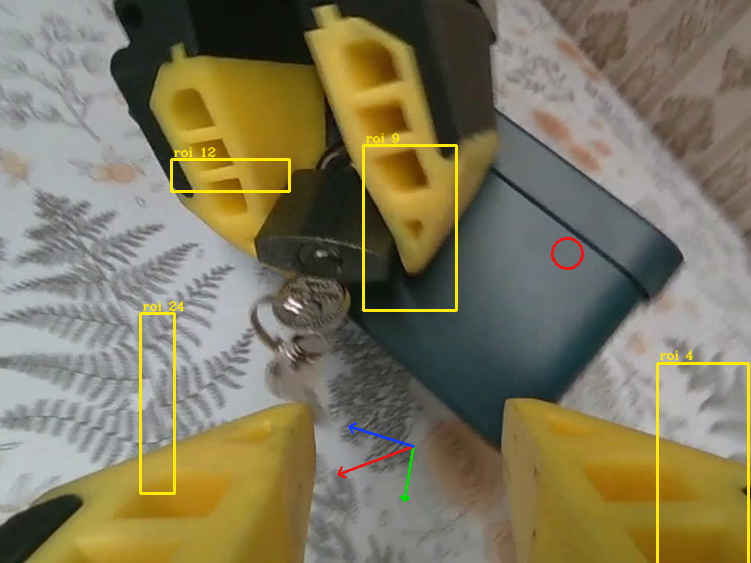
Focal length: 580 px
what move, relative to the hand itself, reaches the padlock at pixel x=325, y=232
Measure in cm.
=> 1.8 left, 1.2 up, 4.6 forward
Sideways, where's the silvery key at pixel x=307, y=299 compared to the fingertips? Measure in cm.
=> 2.3 left
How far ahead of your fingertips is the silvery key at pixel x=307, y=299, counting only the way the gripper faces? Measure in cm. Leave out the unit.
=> 4.4
